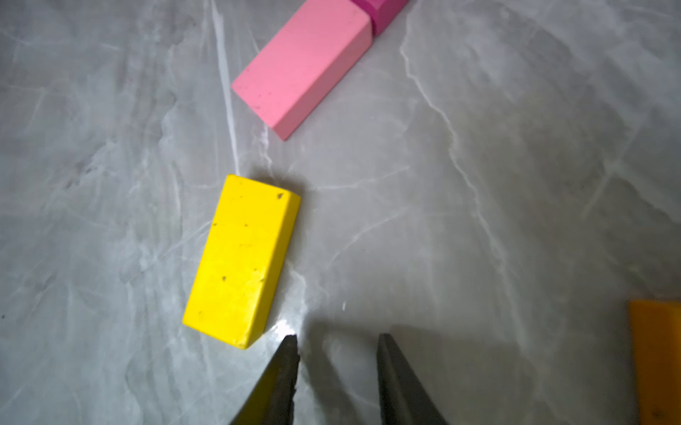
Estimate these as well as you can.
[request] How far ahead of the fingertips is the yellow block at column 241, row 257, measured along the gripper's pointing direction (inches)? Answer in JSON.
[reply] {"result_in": 0.6}
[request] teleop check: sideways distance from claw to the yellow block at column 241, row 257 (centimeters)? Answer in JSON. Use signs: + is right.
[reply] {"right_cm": -4.0}
